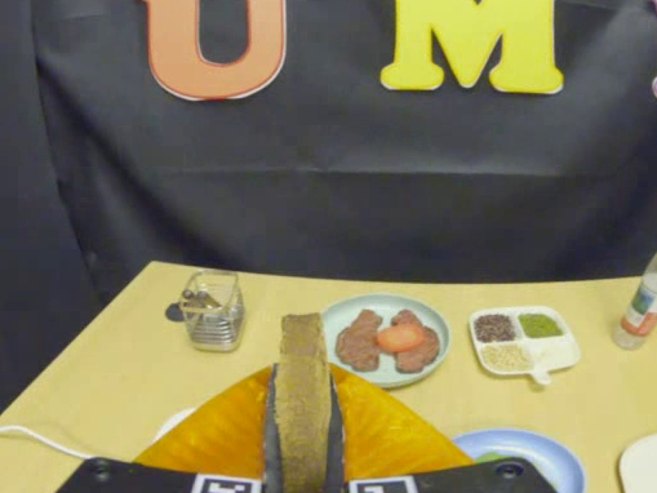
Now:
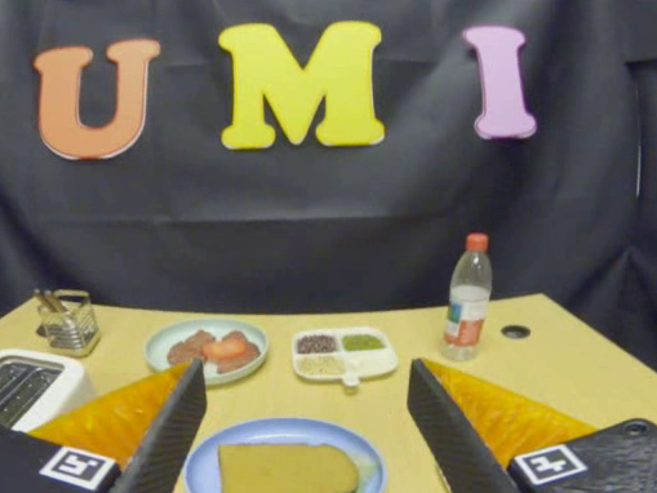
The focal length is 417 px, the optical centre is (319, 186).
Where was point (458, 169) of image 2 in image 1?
[633, 130]
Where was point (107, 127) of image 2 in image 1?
[238, 62]
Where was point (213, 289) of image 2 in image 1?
[364, 250]
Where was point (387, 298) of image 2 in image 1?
[548, 265]
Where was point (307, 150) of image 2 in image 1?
[479, 96]
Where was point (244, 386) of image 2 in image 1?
[428, 385]
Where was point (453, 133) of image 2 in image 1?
[632, 91]
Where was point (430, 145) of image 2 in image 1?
[609, 101]
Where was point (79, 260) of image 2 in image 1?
[204, 216]
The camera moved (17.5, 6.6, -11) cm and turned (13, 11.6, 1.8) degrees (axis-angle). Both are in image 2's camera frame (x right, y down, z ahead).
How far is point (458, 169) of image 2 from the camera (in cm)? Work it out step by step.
Match in image 1: (633, 130)
Lens distortion: too large to triangulate
Depth ~ 91.5 cm
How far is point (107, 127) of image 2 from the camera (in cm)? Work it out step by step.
Match in image 1: (238, 62)
Lens distortion: too large to triangulate
Depth ~ 85.8 cm
